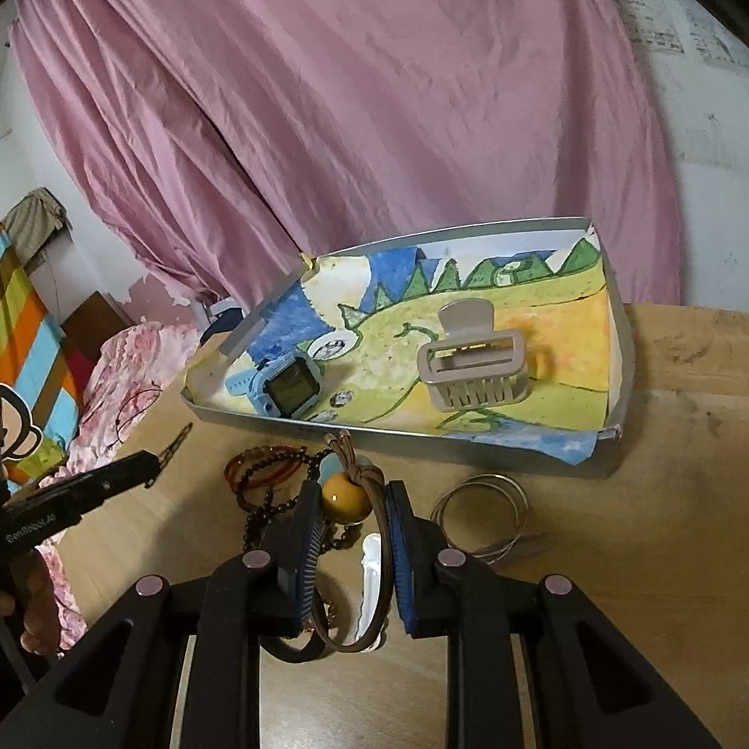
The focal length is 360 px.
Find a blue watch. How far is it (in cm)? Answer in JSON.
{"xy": [282, 388], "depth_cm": 24.5}
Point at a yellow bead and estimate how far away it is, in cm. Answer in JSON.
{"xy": [345, 503], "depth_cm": 10.6}
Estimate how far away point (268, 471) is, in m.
0.24
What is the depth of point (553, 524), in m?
0.14
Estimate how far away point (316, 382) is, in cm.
26.2
